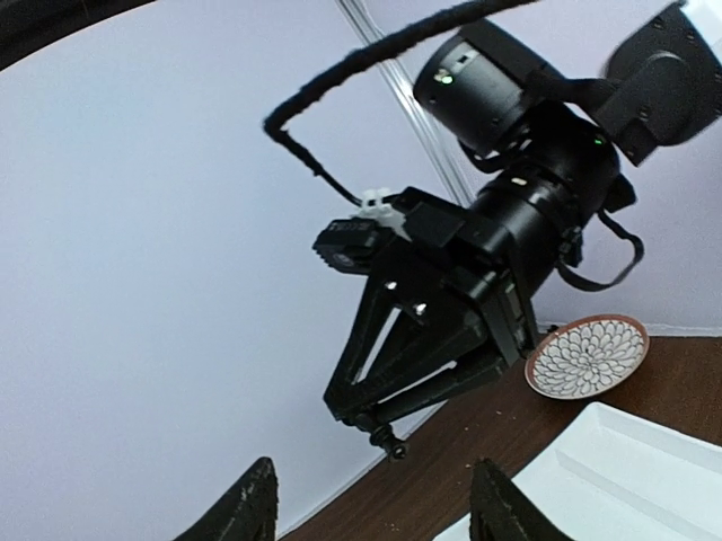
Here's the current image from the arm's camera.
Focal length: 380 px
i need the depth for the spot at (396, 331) 18.8 cm.
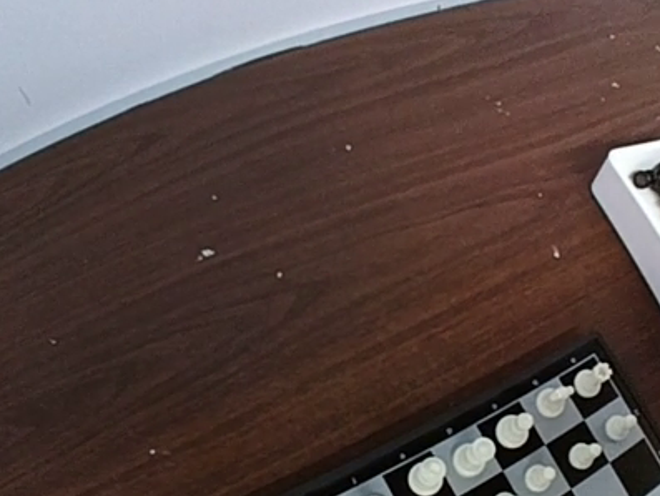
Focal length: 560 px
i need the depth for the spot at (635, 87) 48.9 cm.
